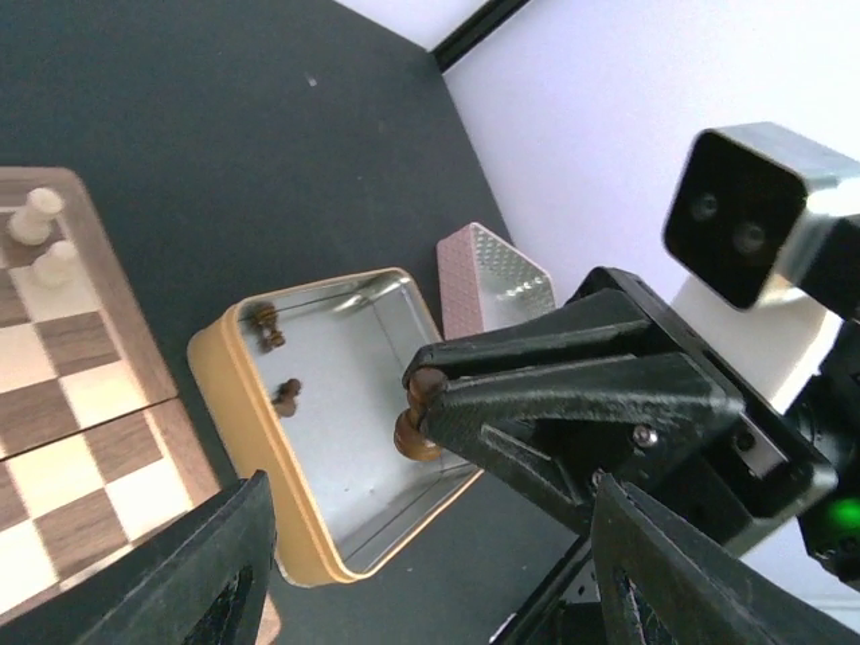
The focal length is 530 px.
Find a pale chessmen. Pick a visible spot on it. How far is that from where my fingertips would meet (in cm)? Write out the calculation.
Where the fingertips would meet: at (434, 508), depth ≈ 9.6 cm
Pale chessmen: at (31, 222), depth ≈ 25.5 cm
Ahead = object depth - fingertip depth = 25.5 - 9.6 = 15.9 cm
Right of the fingertips ≈ -19.7 cm
Down from the fingertips ≈ -8.4 cm
Distance = sqrt(ahead^2 + right^2 + down^2) = sqrt(15.9^2 + (-19.7)^2 + (-8.4)^2) = 26.7 cm
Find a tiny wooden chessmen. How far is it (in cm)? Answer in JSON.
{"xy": [427, 379], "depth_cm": 14.1}
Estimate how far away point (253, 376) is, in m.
0.30
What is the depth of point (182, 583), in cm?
6.3
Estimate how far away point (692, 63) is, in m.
0.66
